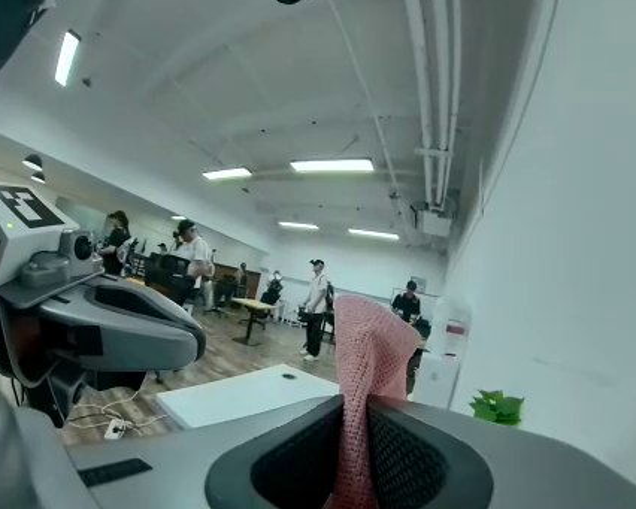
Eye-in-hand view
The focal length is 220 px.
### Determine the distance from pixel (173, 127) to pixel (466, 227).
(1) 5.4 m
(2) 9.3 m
(1) 5.4 m

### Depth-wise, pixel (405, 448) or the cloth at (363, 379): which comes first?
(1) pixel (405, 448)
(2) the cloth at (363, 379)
(1) pixel (405, 448)

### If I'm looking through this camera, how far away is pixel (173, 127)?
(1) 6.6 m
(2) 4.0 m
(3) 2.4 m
(2) 4.0 m

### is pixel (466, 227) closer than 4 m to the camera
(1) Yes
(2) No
(1) Yes

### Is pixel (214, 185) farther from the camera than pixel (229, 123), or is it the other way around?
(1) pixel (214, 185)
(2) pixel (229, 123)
(1) pixel (214, 185)

